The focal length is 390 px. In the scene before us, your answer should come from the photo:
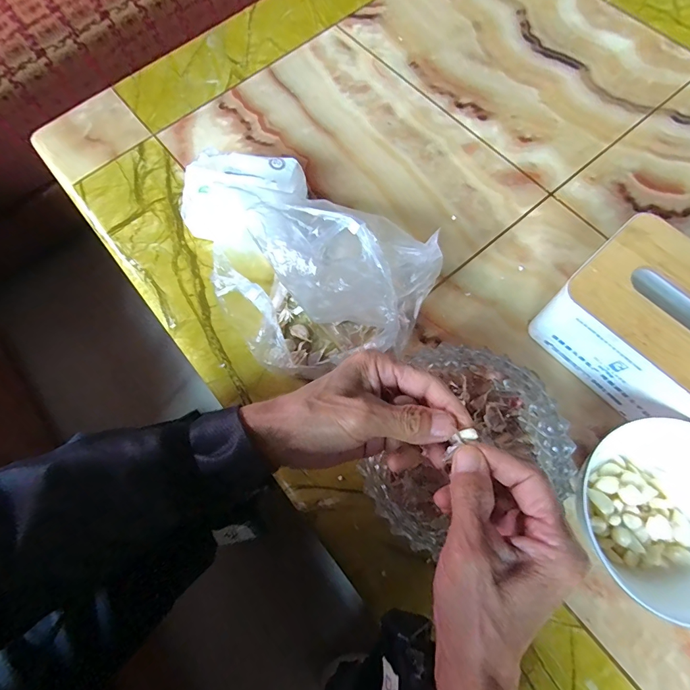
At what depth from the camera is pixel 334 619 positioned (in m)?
0.728

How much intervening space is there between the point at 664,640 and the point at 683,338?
9.87 inches

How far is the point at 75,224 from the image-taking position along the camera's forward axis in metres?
0.968

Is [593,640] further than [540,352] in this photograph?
No

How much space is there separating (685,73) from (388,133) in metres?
0.413

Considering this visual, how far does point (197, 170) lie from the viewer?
41.4cm

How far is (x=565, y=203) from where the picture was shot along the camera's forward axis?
464 millimetres

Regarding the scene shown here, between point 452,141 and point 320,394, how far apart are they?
0.411 metres

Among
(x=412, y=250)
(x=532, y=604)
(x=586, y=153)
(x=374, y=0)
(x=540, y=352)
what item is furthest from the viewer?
(x=374, y=0)

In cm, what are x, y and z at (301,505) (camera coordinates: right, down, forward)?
(-4.1, 15.3, 37.2)

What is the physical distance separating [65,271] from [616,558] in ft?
3.994

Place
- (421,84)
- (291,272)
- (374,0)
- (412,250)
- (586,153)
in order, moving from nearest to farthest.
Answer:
(291,272) → (412,250) → (586,153) → (421,84) → (374,0)

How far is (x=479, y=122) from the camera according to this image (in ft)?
1.671

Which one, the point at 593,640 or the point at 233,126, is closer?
the point at 593,640

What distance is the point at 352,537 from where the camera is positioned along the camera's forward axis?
0.360 meters

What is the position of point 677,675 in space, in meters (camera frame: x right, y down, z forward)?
(0.270, 0.269, 0.315)

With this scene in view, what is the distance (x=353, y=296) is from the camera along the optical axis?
31.1 centimetres

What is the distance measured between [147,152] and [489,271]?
46.5 centimetres

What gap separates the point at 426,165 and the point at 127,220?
37.9 centimetres

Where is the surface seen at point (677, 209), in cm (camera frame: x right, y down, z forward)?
(38.8, -15.9, 45.3)

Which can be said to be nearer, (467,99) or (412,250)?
(412,250)

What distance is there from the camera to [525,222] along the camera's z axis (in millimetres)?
455

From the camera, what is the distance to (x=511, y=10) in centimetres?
57.7
